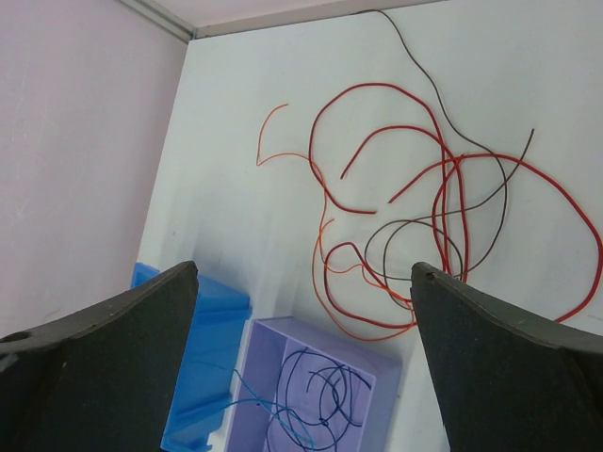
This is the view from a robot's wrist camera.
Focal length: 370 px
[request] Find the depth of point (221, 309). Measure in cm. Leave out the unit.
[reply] 50.4
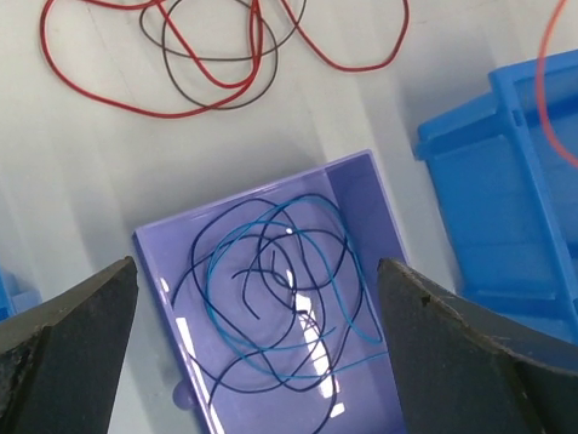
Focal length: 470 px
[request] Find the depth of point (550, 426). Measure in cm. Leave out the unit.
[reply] 6.4
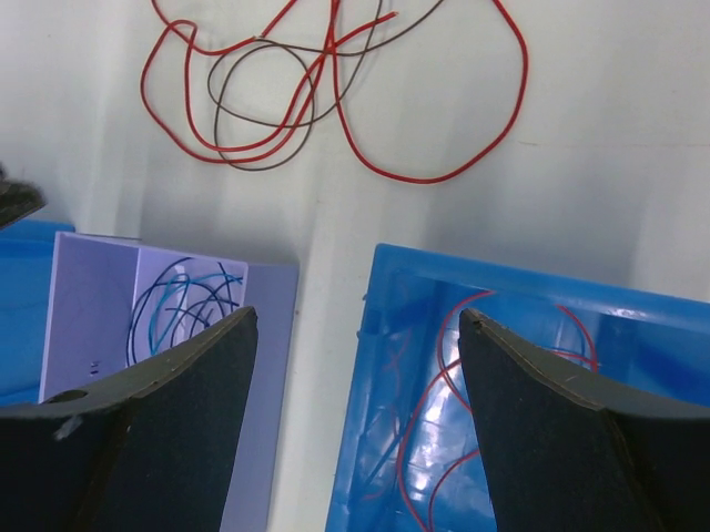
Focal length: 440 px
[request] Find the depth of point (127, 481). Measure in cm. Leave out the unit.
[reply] 6.8
